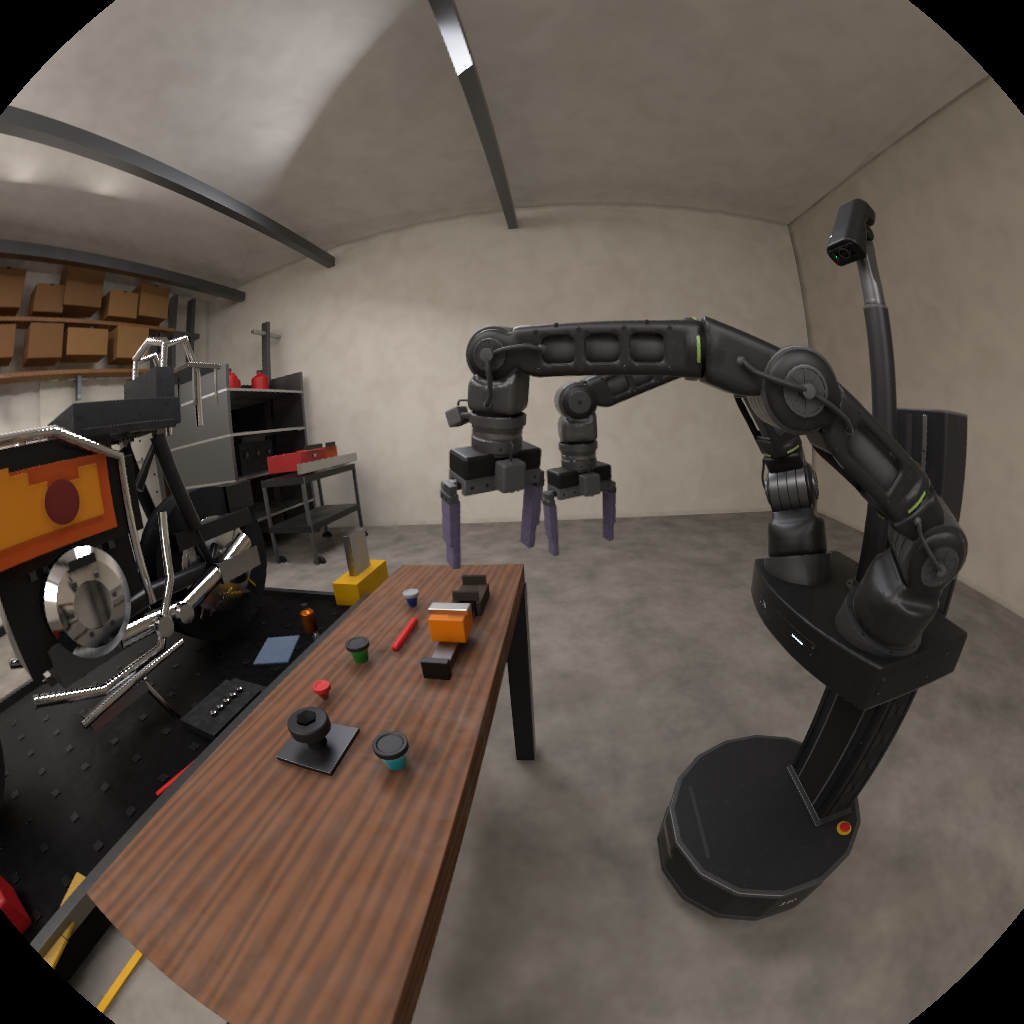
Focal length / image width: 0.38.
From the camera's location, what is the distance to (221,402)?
3.27 metres

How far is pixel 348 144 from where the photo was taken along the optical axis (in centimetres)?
221.3

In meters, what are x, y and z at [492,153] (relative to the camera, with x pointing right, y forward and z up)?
(-0.173, 2.428, 3.182)

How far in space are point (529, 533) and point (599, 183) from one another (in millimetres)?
4813

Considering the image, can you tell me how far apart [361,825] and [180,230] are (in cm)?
559.9

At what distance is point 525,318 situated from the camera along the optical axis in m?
4.30

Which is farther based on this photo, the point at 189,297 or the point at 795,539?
the point at 189,297

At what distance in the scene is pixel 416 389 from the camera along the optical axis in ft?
15.27

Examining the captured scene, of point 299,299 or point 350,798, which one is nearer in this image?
point 350,798

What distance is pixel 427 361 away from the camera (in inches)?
179.29

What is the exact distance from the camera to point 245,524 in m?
2.10

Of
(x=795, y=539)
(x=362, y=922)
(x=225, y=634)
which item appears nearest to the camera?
(x=362, y=922)

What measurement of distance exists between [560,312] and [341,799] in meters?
4.81

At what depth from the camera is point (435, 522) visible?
502.9cm

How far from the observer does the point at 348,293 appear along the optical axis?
4.43 meters

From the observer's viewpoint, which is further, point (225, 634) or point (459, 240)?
point (459, 240)

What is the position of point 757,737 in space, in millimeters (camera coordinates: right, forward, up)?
(790, 935, -726)

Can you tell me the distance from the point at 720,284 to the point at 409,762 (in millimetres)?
5451

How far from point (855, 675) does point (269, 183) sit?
5077 mm

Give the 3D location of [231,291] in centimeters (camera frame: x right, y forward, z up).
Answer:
(-432.8, 424.4, 340.2)

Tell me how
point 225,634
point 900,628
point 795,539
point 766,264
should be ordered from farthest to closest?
point 766,264, point 225,634, point 795,539, point 900,628

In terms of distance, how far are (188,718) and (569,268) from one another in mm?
5307

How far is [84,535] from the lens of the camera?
90.0cm
